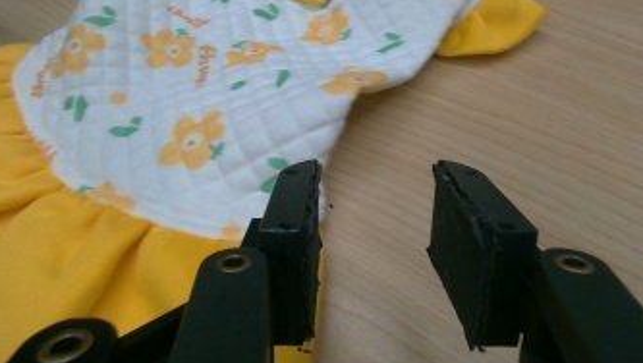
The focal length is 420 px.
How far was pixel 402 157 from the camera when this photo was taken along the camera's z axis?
0.18 meters

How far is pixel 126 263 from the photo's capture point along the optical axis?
15.4 centimetres

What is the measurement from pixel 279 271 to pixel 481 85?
0.16 metres

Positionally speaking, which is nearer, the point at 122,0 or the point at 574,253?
the point at 574,253

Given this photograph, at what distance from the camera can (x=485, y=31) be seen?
0.21 meters

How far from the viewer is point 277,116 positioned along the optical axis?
16.5 cm

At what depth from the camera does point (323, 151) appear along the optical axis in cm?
16.2

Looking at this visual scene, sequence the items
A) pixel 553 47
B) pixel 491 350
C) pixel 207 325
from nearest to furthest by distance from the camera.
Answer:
pixel 207 325 → pixel 491 350 → pixel 553 47

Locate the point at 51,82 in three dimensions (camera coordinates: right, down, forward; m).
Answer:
(-0.133, -0.049, 0.210)

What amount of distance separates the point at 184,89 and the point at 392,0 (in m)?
0.11

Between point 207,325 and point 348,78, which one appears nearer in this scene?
point 207,325

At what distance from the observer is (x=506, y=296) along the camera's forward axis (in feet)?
0.24

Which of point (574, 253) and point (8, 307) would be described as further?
point (8, 307)

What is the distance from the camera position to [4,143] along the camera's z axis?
0.19 m

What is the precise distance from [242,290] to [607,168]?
0.540 feet

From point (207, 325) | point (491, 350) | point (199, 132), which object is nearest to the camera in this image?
point (207, 325)

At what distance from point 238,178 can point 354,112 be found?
0.07 meters

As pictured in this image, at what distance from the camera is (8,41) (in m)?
0.26

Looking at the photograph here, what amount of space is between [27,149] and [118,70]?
0.05m

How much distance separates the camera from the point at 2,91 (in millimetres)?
212

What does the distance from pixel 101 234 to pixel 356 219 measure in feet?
0.31

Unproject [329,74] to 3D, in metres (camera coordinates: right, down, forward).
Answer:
(0.004, -0.046, 0.179)

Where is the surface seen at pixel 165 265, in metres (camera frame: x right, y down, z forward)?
(-0.053, 0.028, 0.146)
